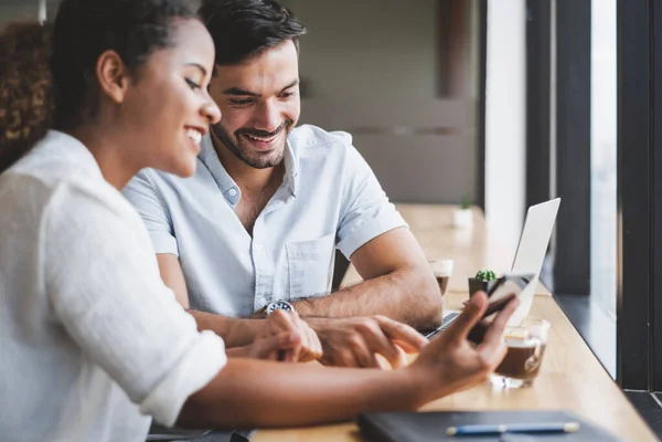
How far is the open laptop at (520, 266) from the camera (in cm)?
167.5
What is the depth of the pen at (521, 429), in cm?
111.4
